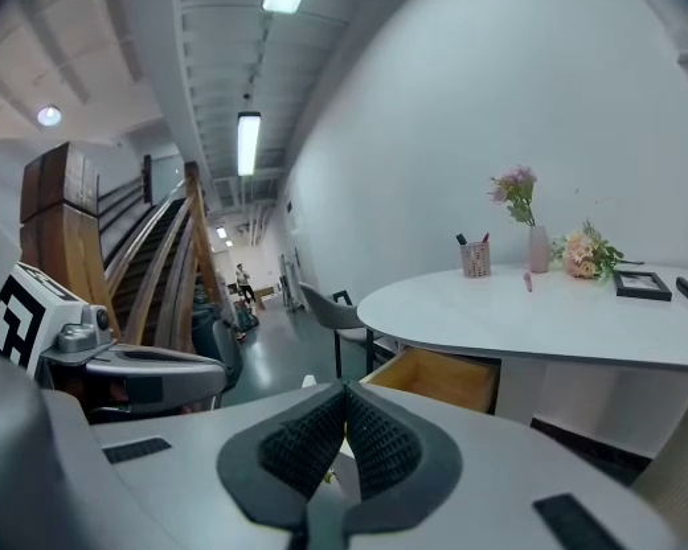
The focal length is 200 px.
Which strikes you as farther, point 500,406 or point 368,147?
point 368,147

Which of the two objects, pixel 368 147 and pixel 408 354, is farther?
pixel 368 147

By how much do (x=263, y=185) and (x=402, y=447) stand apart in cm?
417.6

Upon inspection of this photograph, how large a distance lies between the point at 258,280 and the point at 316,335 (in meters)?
2.495

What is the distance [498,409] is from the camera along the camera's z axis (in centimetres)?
30.6

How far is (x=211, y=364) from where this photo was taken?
0.127 m

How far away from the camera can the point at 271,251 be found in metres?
4.404

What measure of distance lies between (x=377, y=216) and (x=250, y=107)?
189.3 cm

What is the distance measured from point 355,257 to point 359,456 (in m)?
1.606

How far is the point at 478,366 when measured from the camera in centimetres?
35.7

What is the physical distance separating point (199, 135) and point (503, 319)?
302.8cm

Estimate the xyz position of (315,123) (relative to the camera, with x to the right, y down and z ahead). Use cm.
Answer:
(-28.3, -151.1, 173.0)

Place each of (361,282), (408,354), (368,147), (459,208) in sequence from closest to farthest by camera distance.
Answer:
(408,354)
(459,208)
(368,147)
(361,282)

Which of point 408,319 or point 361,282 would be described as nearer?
point 408,319

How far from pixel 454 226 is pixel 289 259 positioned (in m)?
3.522

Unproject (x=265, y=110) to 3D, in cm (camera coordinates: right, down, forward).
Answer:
(-87.3, -183.8, 179.9)

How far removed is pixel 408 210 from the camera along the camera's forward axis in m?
1.044

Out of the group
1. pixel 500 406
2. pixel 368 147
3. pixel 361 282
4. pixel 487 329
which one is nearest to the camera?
pixel 487 329

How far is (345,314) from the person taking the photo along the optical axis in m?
1.009

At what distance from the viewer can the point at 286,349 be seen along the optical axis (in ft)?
7.332

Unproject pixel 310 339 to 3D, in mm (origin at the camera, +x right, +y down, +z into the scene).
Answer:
(-424, 804, 2430)

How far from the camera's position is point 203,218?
6.827ft

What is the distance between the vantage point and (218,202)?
351.3 centimetres
